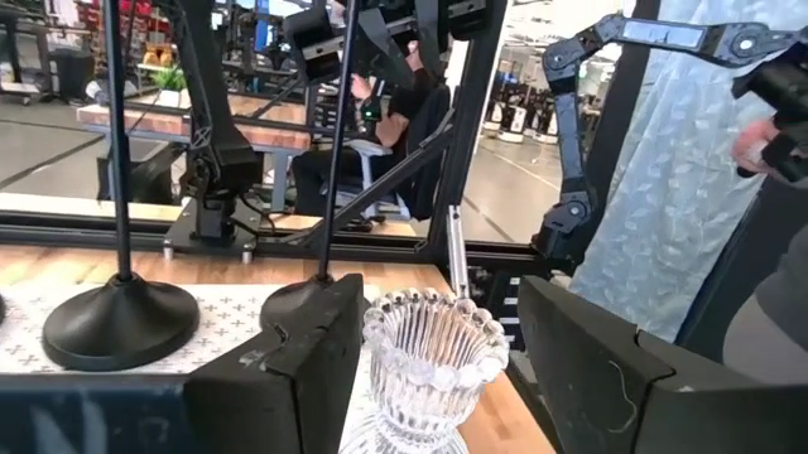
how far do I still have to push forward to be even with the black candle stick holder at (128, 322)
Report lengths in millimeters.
75 mm

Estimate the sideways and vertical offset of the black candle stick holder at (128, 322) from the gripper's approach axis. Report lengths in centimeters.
left 14.7 cm and down 5.5 cm

